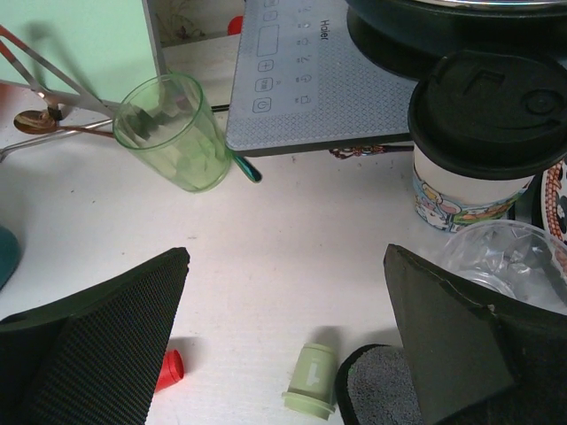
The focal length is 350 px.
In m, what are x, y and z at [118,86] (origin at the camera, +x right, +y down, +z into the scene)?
(-0.171, -0.131, 0.352)

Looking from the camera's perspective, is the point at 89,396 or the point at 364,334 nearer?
the point at 89,396

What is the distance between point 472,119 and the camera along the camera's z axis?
0.587ft

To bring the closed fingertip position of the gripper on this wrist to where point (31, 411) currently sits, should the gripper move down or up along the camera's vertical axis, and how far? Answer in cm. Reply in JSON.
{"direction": "down", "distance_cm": 1.9}

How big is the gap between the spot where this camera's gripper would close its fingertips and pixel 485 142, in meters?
0.121

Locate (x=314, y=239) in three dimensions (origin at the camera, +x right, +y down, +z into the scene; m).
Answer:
(0.024, 0.021, 0.301)

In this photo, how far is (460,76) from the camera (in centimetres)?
19.2

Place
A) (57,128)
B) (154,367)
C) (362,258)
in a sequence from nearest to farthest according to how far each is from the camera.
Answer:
(154,367) → (362,258) → (57,128)

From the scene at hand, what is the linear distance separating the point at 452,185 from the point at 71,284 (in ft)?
1.138

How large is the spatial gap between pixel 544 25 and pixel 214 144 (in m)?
0.242

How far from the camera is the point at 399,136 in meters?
0.281

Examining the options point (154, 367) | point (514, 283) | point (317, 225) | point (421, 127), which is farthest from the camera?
point (317, 225)

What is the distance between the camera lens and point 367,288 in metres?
0.273

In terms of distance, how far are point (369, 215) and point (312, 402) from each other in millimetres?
154

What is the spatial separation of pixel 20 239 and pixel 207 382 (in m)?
0.278

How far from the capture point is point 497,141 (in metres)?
0.171

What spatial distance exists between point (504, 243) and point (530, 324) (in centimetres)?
17.2

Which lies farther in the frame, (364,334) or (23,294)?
(23,294)

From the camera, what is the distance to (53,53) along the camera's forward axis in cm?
36.8

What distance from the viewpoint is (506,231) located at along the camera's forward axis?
0.202m

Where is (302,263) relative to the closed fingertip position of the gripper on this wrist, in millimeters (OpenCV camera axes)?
(19, 23, 145)

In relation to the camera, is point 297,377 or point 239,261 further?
point 239,261

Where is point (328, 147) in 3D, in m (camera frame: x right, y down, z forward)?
(0.036, -0.058, 0.301)

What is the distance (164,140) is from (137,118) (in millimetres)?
37

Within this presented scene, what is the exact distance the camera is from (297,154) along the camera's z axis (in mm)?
347

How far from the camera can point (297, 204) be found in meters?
0.320

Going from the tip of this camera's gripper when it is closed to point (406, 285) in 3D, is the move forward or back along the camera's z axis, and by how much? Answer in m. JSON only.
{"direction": "back", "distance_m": 0.027}
